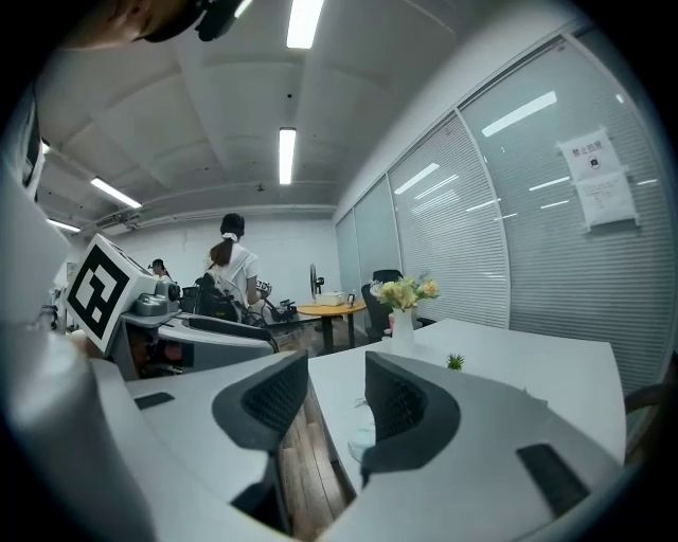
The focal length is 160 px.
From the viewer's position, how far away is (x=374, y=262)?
2.314 meters

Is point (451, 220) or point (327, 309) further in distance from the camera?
point (327, 309)

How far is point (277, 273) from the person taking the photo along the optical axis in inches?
130.94

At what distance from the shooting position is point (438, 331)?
80.4 centimetres

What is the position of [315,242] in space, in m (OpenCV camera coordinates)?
(-0.457, -0.655, 3.597)

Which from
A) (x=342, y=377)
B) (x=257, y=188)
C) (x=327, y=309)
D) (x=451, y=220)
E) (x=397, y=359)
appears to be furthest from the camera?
(x=257, y=188)

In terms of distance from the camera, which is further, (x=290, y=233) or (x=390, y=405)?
(x=290, y=233)

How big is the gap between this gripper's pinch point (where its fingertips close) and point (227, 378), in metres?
0.065

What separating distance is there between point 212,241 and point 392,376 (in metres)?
3.888

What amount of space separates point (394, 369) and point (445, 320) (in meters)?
1.194

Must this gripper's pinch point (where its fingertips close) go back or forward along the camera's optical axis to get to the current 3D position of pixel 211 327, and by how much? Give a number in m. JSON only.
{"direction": "forward", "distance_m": 0.039}

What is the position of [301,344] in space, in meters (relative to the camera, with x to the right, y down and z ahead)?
(-0.555, 1.204, 2.474)

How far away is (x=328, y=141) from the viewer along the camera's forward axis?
2359 millimetres

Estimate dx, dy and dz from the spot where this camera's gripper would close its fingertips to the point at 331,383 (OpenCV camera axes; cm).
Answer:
(-0.7, 34.5, 39.4)

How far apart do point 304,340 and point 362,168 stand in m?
3.038

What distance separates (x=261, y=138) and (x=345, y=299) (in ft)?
9.606

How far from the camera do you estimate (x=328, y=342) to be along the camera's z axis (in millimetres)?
1926

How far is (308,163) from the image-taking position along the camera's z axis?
9.405 ft

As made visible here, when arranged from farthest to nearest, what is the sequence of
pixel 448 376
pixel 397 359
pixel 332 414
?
pixel 332 414
pixel 397 359
pixel 448 376

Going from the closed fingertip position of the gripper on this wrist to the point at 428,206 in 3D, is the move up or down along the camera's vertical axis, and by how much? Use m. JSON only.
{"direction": "up", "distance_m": 0.658}

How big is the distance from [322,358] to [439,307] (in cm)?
116.3

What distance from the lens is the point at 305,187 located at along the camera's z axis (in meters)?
3.319

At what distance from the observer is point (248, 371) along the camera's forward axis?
0.067 m

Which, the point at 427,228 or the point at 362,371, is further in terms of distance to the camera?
the point at 427,228

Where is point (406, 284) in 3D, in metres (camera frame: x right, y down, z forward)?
(0.236, 0.042, 0.505)

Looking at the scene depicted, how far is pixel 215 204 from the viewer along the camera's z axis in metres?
2.749

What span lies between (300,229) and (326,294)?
2049 mm
